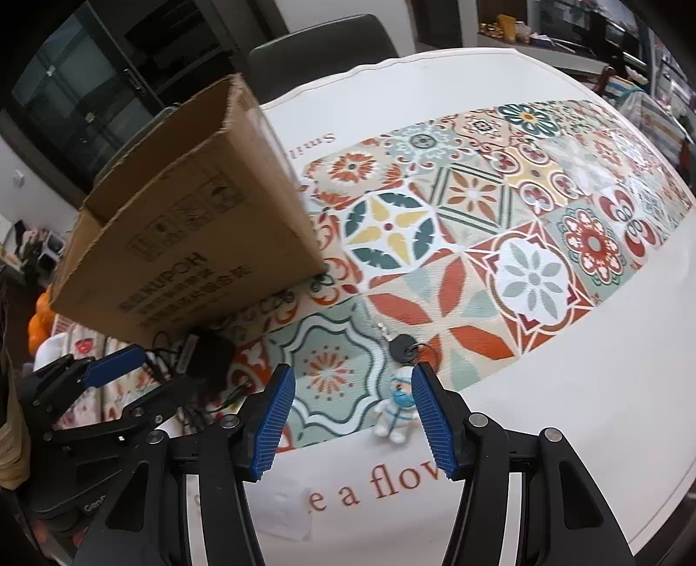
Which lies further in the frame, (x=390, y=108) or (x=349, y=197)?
(x=390, y=108)

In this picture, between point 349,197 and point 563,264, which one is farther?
point 349,197

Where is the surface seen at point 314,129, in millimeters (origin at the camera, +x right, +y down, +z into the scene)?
(-54, -245, 329)

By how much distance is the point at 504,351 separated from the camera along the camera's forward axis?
0.170 meters

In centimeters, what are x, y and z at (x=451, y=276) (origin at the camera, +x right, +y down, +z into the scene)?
(7.8, -1.9, 20.1)

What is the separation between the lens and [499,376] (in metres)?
0.165

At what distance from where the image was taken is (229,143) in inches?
3.98

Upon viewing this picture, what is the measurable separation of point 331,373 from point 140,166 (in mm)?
282

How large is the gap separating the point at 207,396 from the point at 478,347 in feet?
0.779

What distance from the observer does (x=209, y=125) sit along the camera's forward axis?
190 millimetres

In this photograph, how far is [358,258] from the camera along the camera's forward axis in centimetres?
22.8

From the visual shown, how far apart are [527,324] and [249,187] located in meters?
0.208

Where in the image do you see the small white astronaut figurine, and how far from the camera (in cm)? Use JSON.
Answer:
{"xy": [394, 412], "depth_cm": 15.9}

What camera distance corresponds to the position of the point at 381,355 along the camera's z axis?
0.193 m

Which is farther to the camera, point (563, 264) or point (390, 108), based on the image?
point (390, 108)

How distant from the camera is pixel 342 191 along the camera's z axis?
263 millimetres

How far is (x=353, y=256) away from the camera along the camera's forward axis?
0.754 ft
